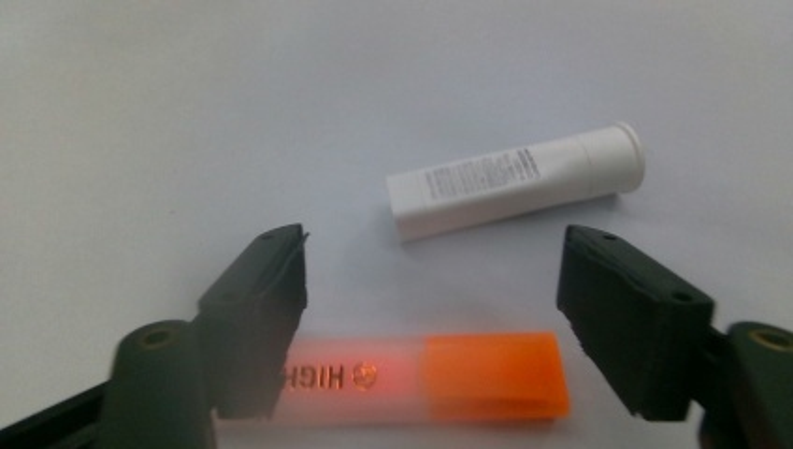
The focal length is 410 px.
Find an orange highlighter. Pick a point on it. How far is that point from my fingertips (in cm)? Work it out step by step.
Where the fingertips would meet: pixel (428, 247), depth ≈ 11.2 cm
Orange highlighter: pixel (483, 378), depth ≈ 11.7 cm
Forward = object depth − fingertip depth = 11.7 − 11.2 = 0.5 cm
Right of the fingertips ≈ 1.6 cm
Down from the fingertips ≈ 3.8 cm
Straight-line distance = √(forward² + right² + down²) = √(0.5² + 1.6² + 3.8²) = 4.2 cm
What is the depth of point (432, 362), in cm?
12.2
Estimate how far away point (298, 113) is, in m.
0.19
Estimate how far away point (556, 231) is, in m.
0.15
